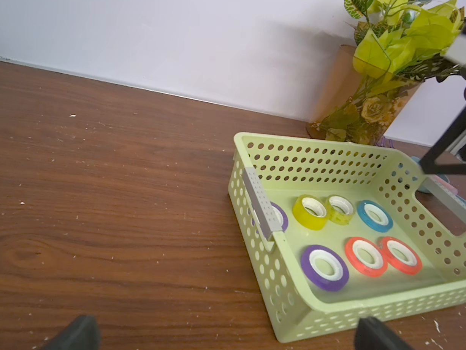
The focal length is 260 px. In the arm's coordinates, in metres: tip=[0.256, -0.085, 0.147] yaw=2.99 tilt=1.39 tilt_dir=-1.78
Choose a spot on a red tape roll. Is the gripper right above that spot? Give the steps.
Red tape roll: at (408, 264)
Going straight down, the gripper lands: below the image
Gap right in the image ≈ 0.286 m
Gap up in the image ≈ 0.159 m
Image right, in the arm's axes = (cos(yaw), sin(yaw)) = (cos(2.99), sin(2.99)) = (-0.989, 0.151)
Image up, in the arm's axes = (-sin(yaw), cos(yaw)) = (-0.151, -0.989)
Move = gap right × image right + gap up × image up = 0.286 × (-0.989, 0.151) + 0.159 × (-0.151, -0.989) = (-0.307, -0.114) m
New position = tip + move = (0.256, -0.085) + (-0.307, -0.114) = (-0.051, -0.199) m
Distance to move = √((-0.307)² + (-0.114)²) = 0.327 m
Lined up (within 0.02 m)? 0.327 ≥ 0.02, so no
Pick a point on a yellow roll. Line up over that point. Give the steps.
Yellow roll: at (309, 210)
Going straight down, the gripper lands: below the image
Gap right in the image ≈ 0.163 m
Gap up in the image ≈ 0.226 m
Image right, in the arm's axes = (cos(yaw), sin(yaw)) = (cos(2.99), sin(2.99)) = (-0.989, 0.151)
Image up, in the arm's axes = (-sin(yaw), cos(yaw)) = (-0.151, -0.989)
Move = gap right × image right + gap up × image up = 0.163 × (-0.989, 0.151) + 0.226 × (-0.151, -0.989) = (-0.195, -0.199) m
New position = tip + move = (0.256, -0.085) + (-0.195, -0.199) = (0.061, -0.284) m
Distance to move = √((-0.195)² + (-0.199)²) = 0.279 m
Lined up to begin with (within 0.02 m)? 0.279 ≥ 0.02, so no
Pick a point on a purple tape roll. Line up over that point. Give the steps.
Purple tape roll: at (330, 283)
Going straight down, the gripper lands: below the image
Gap right in the image ≈ 0.154 m
Gap up in the image ≈ 0.114 m
Image right, in the arm's axes = (cos(yaw), sin(yaw)) = (cos(2.99), sin(2.99)) = (-0.989, 0.151)
Image up, in the arm's axes = (-sin(yaw), cos(yaw)) = (-0.151, -0.989)
Move = gap right × image right + gap up × image up = 0.154 × (-0.989, 0.151) + 0.114 × (-0.151, -0.989) = (-0.170, -0.089) m
New position = tip + move = (0.256, -0.085) + (-0.170, -0.089) = (0.086, -0.174) m
Distance to move = √((-0.170)² + (-0.089)²) = 0.192 m
Lined up to begin with (within 0.02 m)? 0.192 ≥ 0.02, so no
